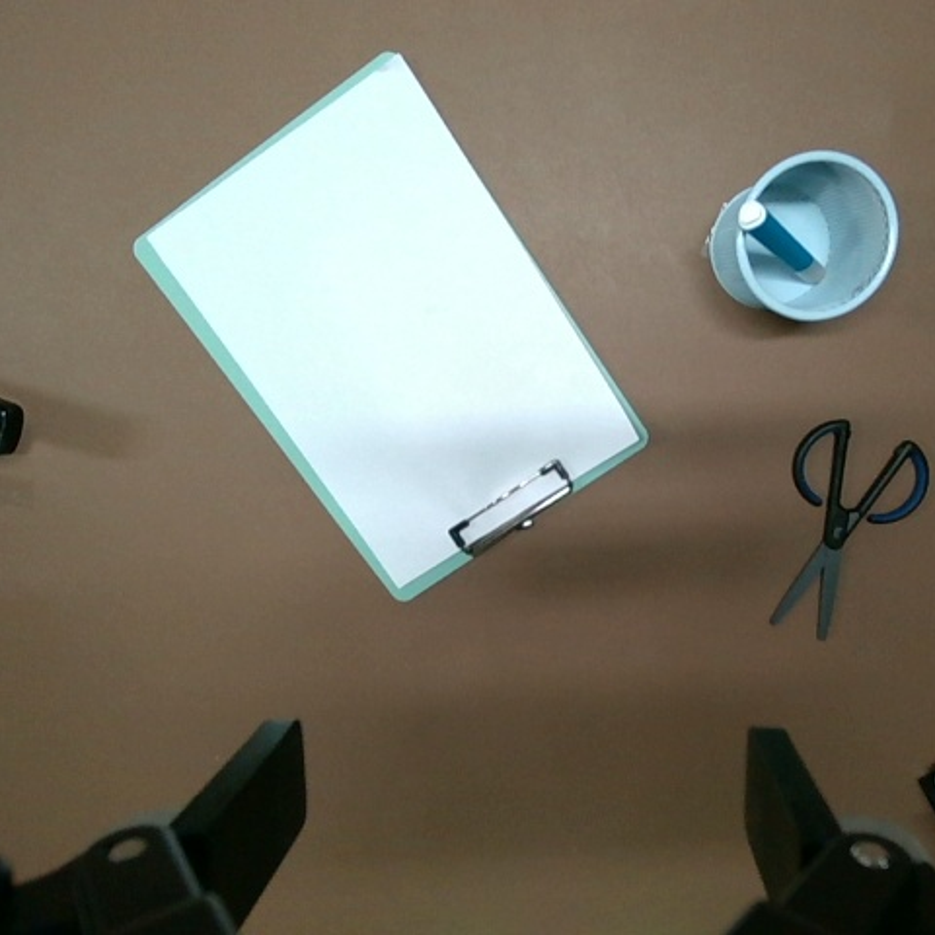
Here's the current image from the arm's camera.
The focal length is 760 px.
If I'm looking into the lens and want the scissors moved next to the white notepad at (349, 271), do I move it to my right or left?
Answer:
right
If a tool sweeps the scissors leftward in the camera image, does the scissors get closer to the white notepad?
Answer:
yes
